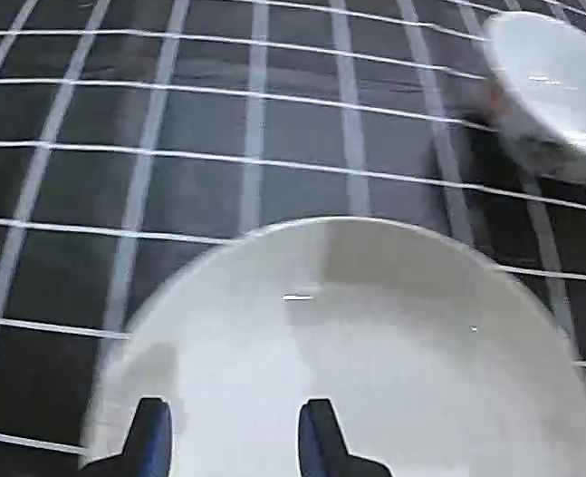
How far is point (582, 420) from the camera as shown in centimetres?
18.0

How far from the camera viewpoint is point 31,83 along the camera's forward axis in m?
0.268

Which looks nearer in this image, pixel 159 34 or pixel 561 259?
pixel 561 259

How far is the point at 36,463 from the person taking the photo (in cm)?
16.9

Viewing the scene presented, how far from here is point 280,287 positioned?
0.655 feet

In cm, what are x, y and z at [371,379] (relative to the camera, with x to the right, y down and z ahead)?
(3.0, 5.1, 19.9)

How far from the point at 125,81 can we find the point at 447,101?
18.2 centimetres

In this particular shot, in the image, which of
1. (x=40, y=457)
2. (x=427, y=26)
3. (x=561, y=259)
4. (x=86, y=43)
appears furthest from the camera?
(x=427, y=26)

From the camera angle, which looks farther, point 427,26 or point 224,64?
point 427,26

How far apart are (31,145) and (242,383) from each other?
0.156 metres

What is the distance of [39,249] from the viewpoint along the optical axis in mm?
216

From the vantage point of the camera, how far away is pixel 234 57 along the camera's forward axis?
30.1 centimetres

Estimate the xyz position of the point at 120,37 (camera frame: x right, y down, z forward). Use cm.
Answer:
(-9.8, -11.8, 29.7)

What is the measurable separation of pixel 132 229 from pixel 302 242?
0.076 meters

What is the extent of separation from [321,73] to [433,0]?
5.55 inches

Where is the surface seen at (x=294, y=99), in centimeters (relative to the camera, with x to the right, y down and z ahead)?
(0.2, -7.4, 28.8)

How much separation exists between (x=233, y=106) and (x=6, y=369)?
16.8cm

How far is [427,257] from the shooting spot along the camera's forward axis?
0.679 feet

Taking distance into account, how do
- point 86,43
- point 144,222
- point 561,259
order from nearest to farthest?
point 144,222
point 561,259
point 86,43

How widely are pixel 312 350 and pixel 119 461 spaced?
0.118 metres

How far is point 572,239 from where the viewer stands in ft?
0.885

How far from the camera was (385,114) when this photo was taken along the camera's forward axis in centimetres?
29.4

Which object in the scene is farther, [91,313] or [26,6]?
[26,6]
